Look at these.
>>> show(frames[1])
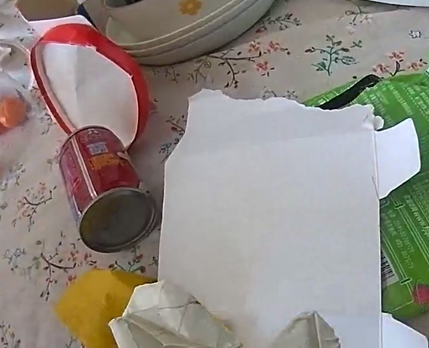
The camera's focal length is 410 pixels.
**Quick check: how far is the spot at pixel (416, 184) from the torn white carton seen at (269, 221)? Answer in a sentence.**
The distance from the spot at pixel (416, 184) to the torn white carton seen at (269, 221) is 8 centimetres.

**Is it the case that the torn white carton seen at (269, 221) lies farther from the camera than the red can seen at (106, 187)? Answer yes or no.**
No

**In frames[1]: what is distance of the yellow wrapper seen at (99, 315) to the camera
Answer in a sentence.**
The distance between the camera and the yellow wrapper seen at (99, 315) comes out to 19 centimetres.

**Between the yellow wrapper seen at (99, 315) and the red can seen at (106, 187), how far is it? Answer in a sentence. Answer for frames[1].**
The red can seen at (106, 187) and the yellow wrapper seen at (99, 315) are 8 centimetres apart.

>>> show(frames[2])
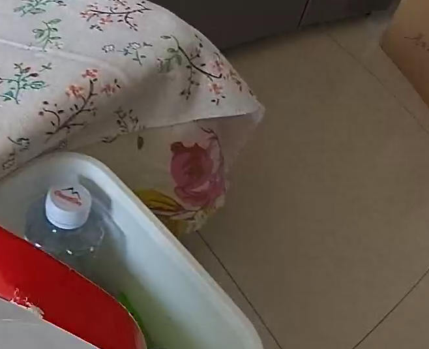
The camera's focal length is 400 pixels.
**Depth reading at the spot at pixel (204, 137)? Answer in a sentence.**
As far as I can tell, the spot at pixel (204, 137) is 36 centimetres from the camera.

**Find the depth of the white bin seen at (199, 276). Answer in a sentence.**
The camera depth at the white bin seen at (199, 276) is 24 centimetres.

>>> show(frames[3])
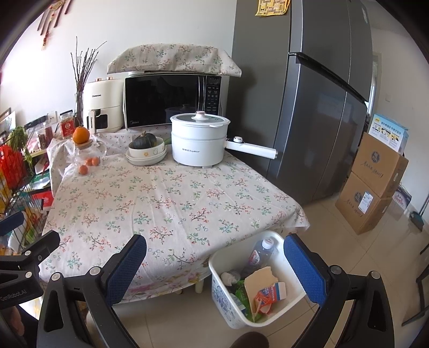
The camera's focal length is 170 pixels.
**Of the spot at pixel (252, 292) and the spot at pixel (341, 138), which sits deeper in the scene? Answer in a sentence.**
Ranking the spot at pixel (252, 292) and the spot at pixel (341, 138) by depth, the farther comes out as the spot at pixel (341, 138).

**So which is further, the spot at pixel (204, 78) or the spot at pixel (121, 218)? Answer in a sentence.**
As for the spot at pixel (204, 78) and the spot at pixel (121, 218), the farther away is the spot at pixel (204, 78).

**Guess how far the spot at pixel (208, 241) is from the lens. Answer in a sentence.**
Seen from the camera, the spot at pixel (208, 241) lies at a depth of 35 centimetres.

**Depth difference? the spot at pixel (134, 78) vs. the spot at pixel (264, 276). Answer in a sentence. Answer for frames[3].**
The spot at pixel (134, 78) sits deeper in the scene than the spot at pixel (264, 276), by 9 centimetres.

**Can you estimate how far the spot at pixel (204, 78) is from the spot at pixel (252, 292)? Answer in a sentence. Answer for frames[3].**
The 3D distance between the spot at pixel (252, 292) and the spot at pixel (204, 78) comes to 84 centimetres.

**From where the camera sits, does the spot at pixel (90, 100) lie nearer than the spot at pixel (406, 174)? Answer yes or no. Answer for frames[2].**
Yes

